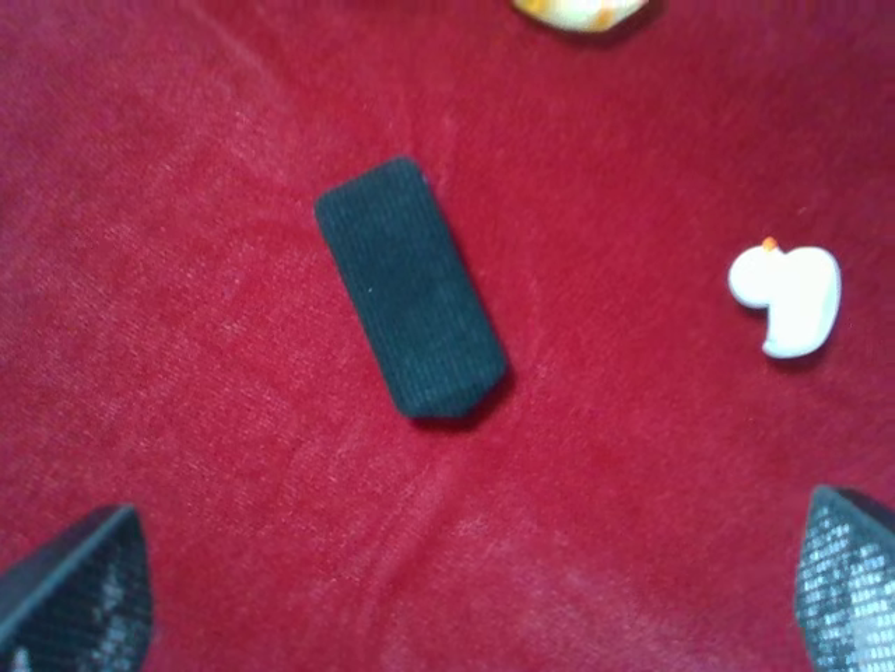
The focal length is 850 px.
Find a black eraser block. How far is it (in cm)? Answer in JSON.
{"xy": [430, 335], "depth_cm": 38.8}
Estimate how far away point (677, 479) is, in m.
0.412
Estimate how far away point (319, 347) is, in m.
0.418
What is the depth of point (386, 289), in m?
0.389
